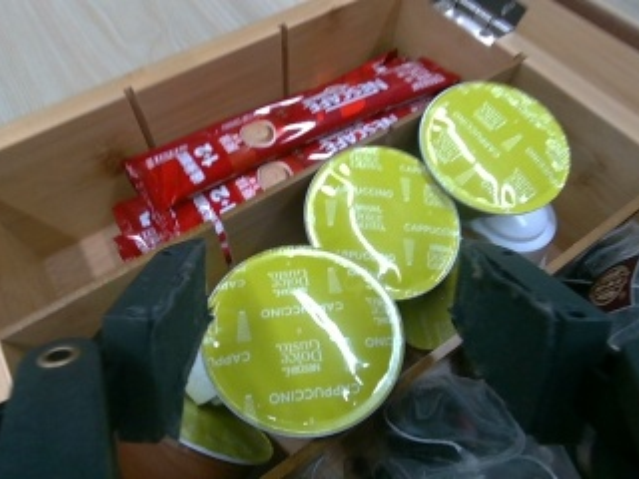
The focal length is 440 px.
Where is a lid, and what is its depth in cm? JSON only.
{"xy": [304, 340], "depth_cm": 9.5}
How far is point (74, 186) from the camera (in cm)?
18.1
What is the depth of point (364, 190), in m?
0.14
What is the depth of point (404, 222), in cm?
14.1
